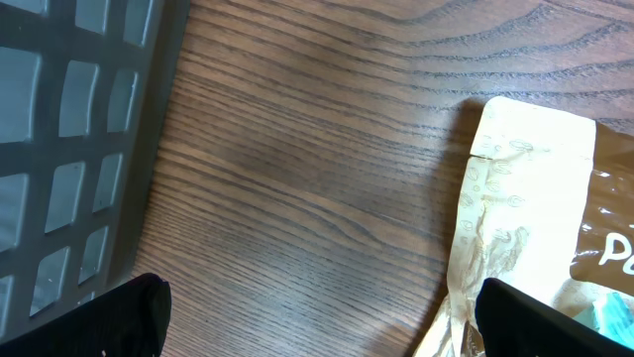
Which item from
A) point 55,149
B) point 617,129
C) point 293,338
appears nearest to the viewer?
point 55,149

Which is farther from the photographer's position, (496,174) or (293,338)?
(293,338)

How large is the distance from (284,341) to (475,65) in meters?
0.188

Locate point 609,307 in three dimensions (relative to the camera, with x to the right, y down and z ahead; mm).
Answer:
(109, 48, 119)

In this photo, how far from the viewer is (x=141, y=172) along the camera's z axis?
17.2 cm

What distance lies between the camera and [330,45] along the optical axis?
16.4cm

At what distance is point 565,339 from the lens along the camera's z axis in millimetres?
63

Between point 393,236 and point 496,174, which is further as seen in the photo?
point 393,236

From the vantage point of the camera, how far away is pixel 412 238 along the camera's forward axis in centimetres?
17.4

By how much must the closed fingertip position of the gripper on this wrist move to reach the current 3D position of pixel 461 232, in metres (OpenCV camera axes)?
(0.063, -0.011, 0.044)

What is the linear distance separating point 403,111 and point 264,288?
129 mm

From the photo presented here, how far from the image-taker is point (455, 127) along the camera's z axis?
0.160 m

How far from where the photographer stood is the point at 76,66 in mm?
102

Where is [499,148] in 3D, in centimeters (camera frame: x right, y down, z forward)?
(7.5, -1.3, 13.2)

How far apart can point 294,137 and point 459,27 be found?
9.7cm

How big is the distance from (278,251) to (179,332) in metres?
0.093

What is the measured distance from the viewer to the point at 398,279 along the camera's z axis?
0.179 meters

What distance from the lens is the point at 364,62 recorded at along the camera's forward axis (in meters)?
0.162

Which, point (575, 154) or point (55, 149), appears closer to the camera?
point (55, 149)

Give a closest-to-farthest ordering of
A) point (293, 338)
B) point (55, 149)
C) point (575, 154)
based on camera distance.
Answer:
1. point (55, 149)
2. point (575, 154)
3. point (293, 338)

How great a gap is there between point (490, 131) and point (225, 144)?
5.27 inches

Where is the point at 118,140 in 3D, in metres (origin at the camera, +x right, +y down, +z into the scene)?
(-0.086, -0.017, 0.136)

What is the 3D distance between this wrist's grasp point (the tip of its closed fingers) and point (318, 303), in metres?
0.102

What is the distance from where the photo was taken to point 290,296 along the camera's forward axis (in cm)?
19.2

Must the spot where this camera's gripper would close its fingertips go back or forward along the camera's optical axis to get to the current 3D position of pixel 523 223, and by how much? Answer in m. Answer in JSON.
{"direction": "forward", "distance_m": 0.029}

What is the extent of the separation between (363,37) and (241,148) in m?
0.087

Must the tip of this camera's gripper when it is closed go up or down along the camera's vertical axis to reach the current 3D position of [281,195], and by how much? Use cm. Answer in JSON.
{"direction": "up", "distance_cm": 2.4}
